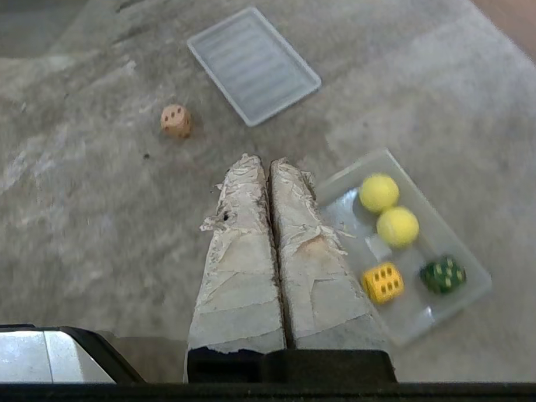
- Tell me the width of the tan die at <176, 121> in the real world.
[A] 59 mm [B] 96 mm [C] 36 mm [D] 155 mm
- [A]
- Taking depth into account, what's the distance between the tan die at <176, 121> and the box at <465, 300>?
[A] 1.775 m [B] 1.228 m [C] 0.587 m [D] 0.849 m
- [C]
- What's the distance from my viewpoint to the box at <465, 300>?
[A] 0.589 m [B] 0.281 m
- [A]
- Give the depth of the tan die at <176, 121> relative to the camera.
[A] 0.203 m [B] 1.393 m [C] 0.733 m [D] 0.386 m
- [C]
